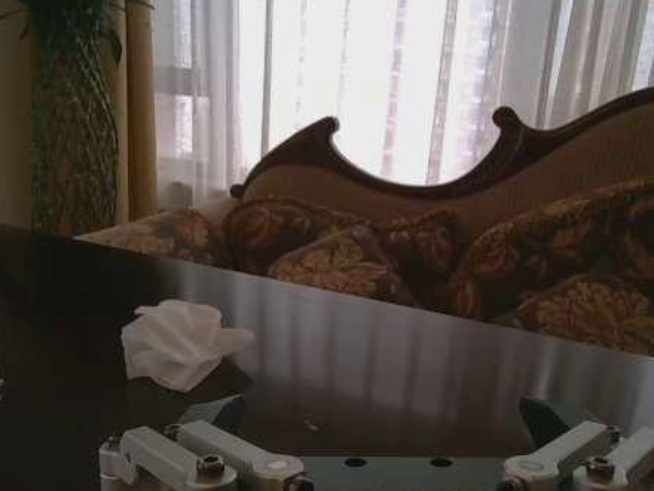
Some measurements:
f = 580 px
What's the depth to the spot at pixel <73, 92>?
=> About 82.5in from the camera.
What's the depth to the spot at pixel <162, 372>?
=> About 16.3in from the camera.
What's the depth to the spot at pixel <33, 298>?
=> About 21.7in from the camera.
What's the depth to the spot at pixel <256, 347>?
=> About 18.8in from the camera.
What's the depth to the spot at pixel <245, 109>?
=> About 102.8in from the camera.
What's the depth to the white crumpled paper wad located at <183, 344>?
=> About 16.8in from the camera.
